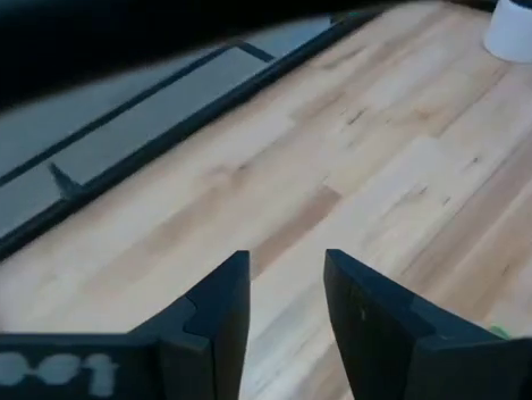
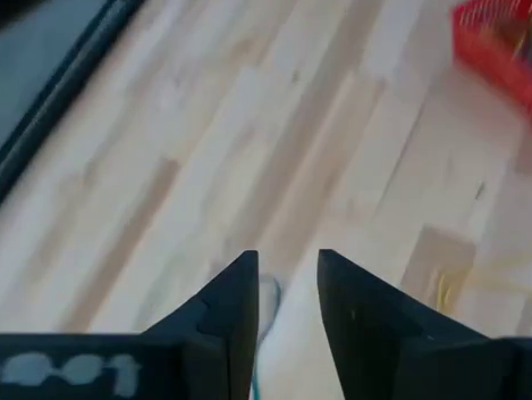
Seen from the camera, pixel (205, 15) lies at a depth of 0.524 m.
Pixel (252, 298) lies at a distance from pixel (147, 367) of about 0.047 m.
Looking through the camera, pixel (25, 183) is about 0.483 m away.
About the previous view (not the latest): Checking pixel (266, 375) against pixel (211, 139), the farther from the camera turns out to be pixel (211, 139).
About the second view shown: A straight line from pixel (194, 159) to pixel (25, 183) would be 0.246 m long.
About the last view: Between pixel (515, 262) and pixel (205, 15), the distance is 0.483 m.
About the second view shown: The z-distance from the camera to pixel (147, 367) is 0.035 m.
